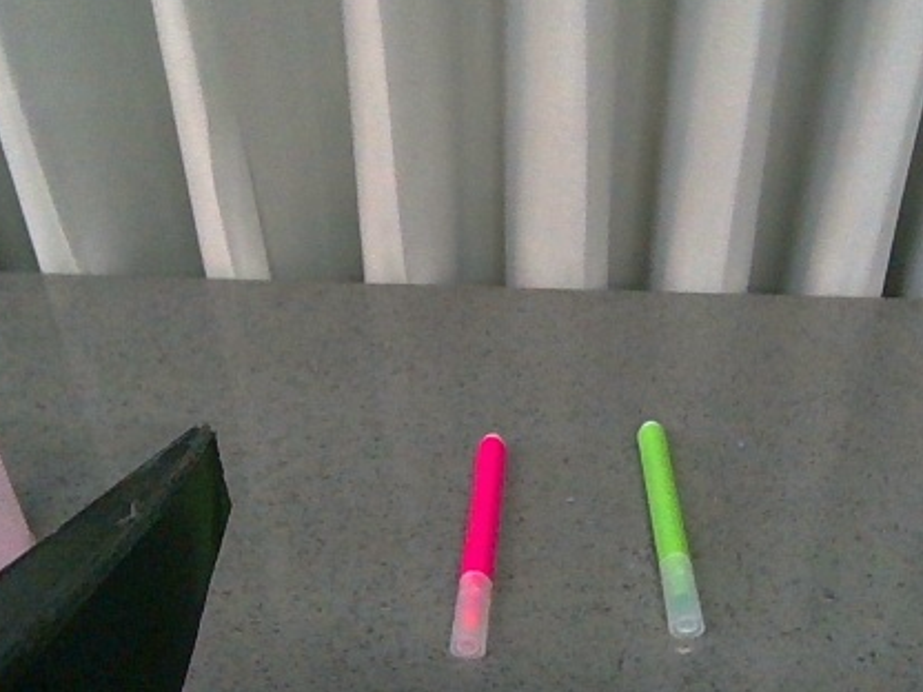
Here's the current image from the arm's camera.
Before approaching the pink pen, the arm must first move 2cm left and 26cm down.
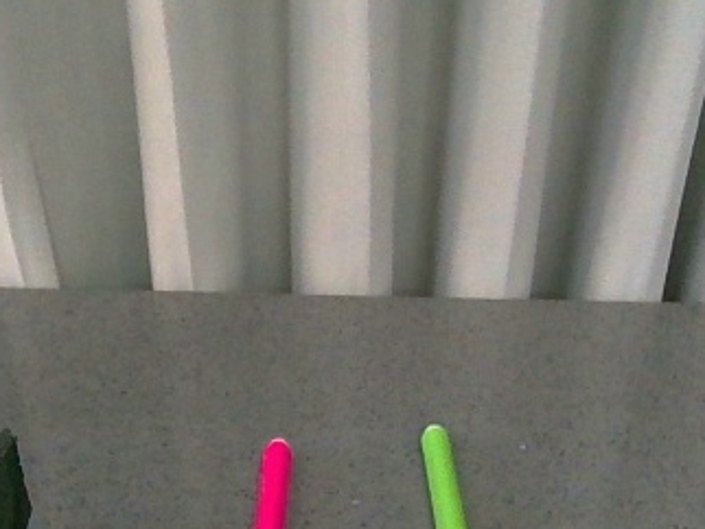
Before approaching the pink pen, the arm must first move 2cm left and 26cm down.
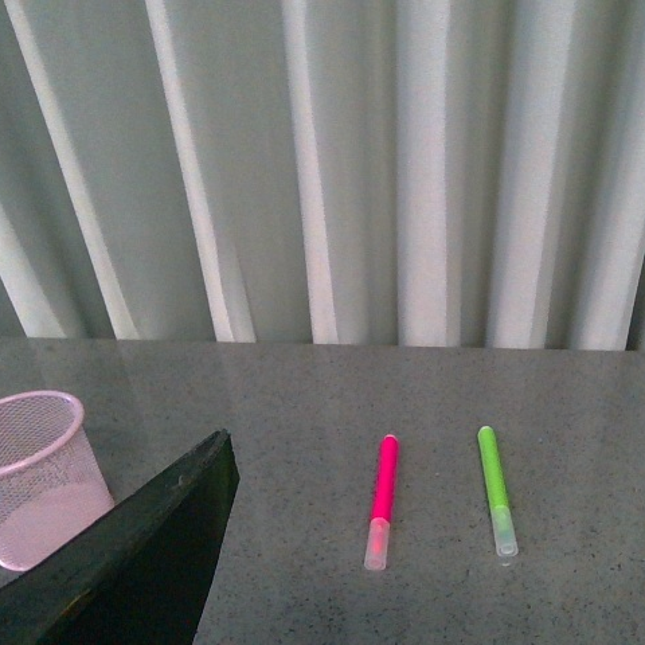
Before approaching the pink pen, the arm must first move 2cm left and 26cm down.
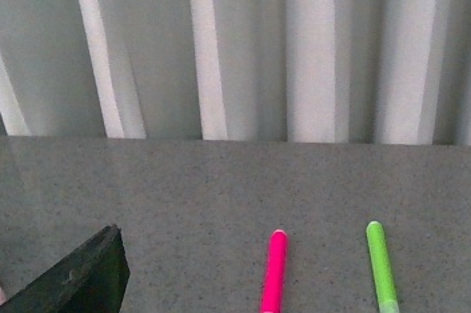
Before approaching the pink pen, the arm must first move 2cm left and 26cm down.
